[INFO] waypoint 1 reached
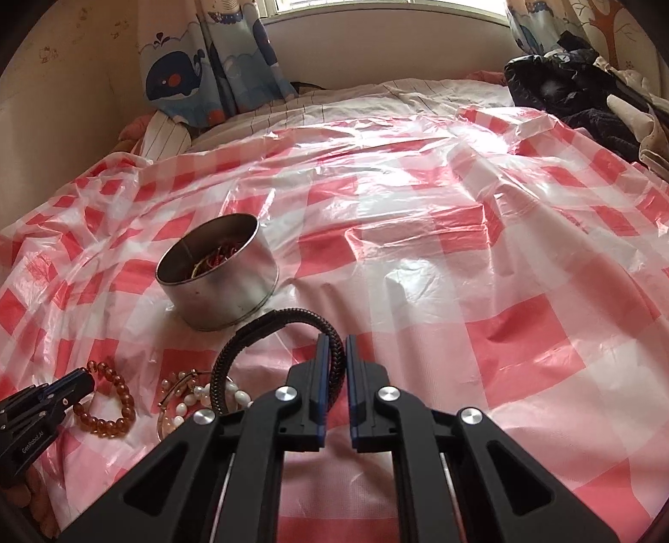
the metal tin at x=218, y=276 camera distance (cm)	16.6
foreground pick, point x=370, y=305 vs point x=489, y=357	point x=489, y=357
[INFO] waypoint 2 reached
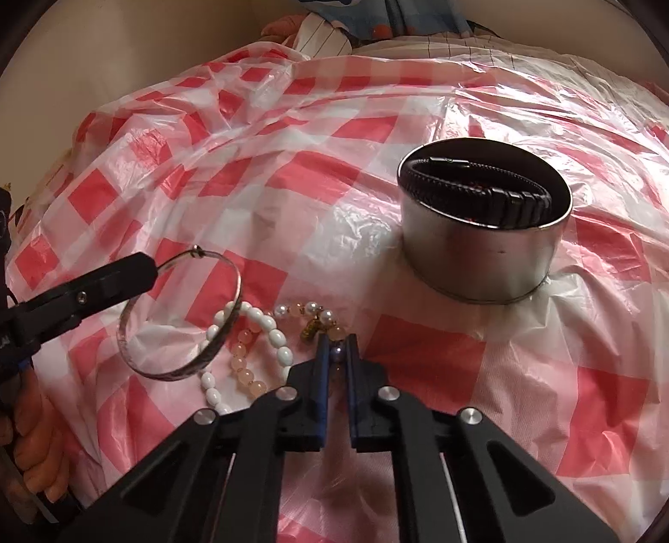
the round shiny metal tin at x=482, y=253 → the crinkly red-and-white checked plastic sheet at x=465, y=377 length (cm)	5.3
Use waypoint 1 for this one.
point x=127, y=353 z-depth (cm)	16.8
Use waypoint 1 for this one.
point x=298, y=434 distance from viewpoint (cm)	6.3
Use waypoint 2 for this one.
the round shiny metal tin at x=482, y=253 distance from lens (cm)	9.8
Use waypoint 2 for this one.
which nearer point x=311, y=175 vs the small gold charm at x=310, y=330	small gold charm at x=310, y=330
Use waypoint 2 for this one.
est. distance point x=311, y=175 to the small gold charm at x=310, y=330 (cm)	12.0
